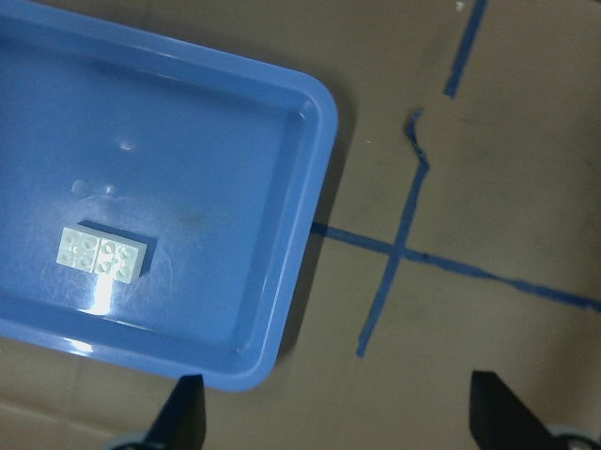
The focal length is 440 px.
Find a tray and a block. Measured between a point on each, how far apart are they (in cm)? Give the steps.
Tray: at (184, 149), depth ≈ 36.8 cm
Block: at (90, 250), depth ≈ 36.4 cm
Gap across the image ≈ 11.5 cm
Depth gap = 36.8 - 36.4 = 0.4 cm
Total distance = sqrt(gap across the image^2 + depth gap^2) = sqrt(11.5^2 + 0.4^2) = 11.5 cm
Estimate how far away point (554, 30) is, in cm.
34.4
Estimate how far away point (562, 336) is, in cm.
38.4
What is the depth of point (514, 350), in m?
0.388
